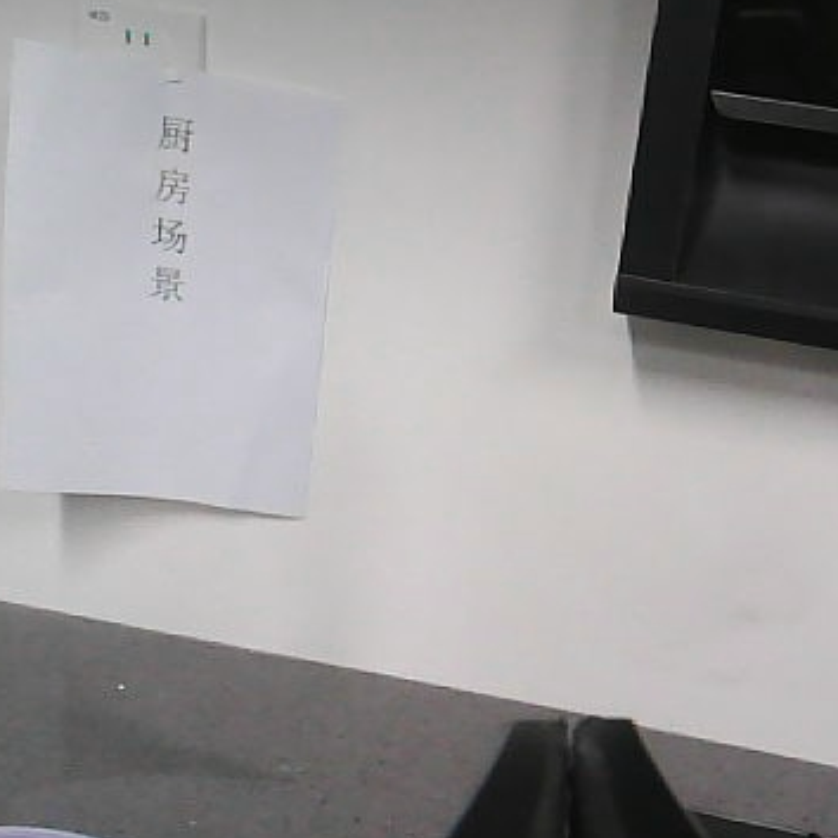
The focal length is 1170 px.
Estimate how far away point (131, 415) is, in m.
0.814
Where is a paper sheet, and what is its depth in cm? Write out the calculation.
Pixel: (166, 200)
Opposite edges: (143, 495), (178, 82)
Size in the image = sqrt((178 - 143)^2 + (495 - 82)^2) = 414 px
Actual size: about 28.1 cm
Distance from the camera = focal length * actual size / size in the image = 1170 * 28.1 / 414 = 79.4 cm
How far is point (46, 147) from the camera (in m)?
0.739
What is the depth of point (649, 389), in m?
0.787
